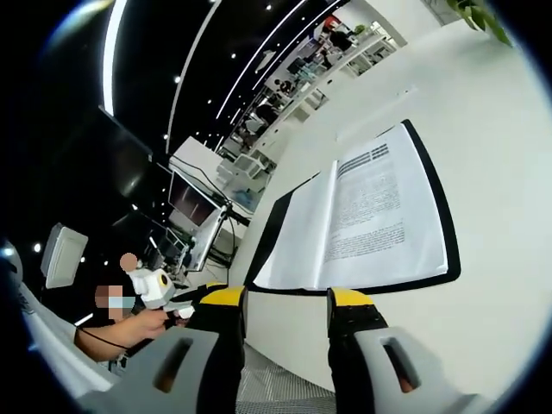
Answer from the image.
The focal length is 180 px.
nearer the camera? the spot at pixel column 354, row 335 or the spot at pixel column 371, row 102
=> spot at pixel column 354, row 335
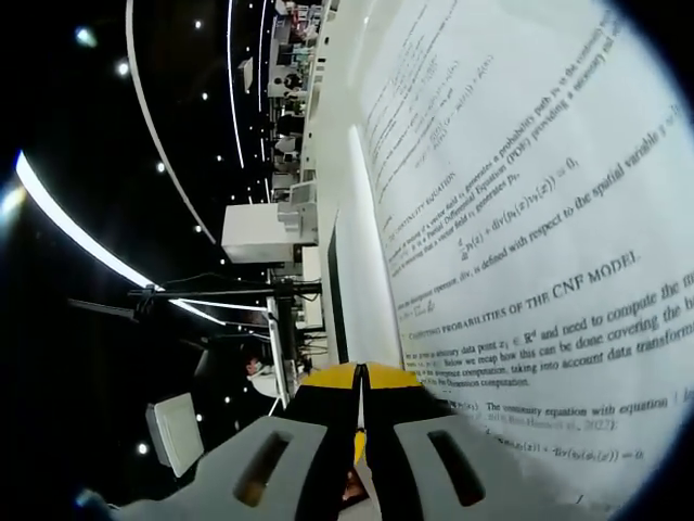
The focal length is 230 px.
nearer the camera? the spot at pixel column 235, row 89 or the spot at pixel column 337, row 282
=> spot at pixel column 337, row 282
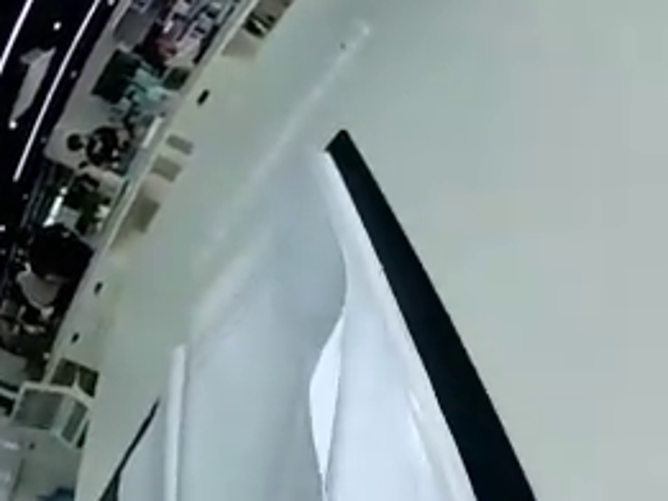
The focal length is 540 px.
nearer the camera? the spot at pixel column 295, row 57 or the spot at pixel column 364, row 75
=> spot at pixel column 364, row 75
